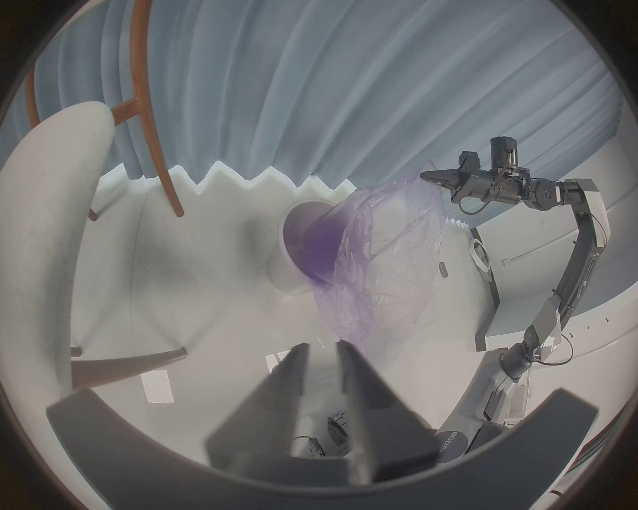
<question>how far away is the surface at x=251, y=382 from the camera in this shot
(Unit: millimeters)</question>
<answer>approx. 384mm</answer>
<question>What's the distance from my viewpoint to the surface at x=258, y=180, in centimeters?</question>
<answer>approx. 63.3cm</answer>
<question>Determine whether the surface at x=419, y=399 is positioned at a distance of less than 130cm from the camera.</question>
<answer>yes</answer>
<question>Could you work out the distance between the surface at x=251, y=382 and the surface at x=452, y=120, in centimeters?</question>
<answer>approx. 106.6cm</answer>
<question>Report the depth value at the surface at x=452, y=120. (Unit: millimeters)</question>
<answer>approx. 418mm</answer>
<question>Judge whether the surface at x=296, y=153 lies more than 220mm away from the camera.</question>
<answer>yes</answer>
